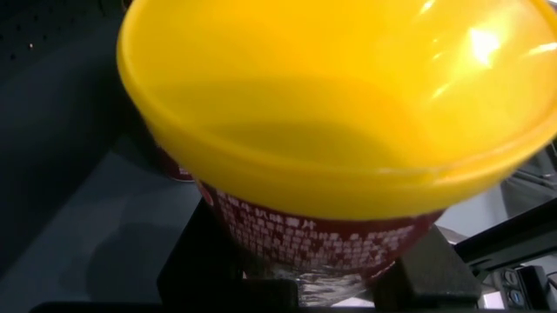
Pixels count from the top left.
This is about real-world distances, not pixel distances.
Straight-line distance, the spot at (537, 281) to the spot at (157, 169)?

0.548 m

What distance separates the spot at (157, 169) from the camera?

0.301 m

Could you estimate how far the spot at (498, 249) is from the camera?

0.278 m

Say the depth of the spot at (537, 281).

0.420 m

